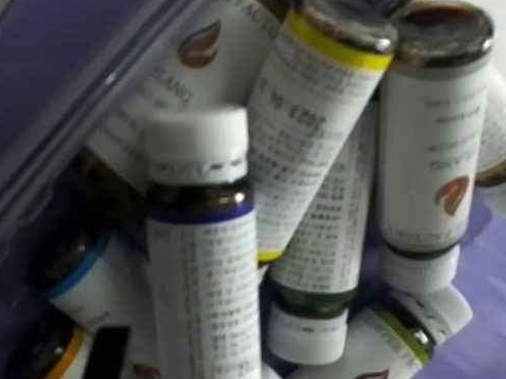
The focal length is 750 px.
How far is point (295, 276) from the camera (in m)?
0.194
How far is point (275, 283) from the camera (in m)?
0.198
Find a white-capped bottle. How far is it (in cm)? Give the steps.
Pixel: (200, 192)
Opposite edges: (151, 282), (256, 277)
Apparent span = sqrt((256 - 151)^2 + (282 - 277)^2) = 105 px
Real span: about 2.2 cm
Depth = focal length * real span / apparent span = 750 * 2.2 / 105 = 15.7 cm
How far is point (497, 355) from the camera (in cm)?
24.6
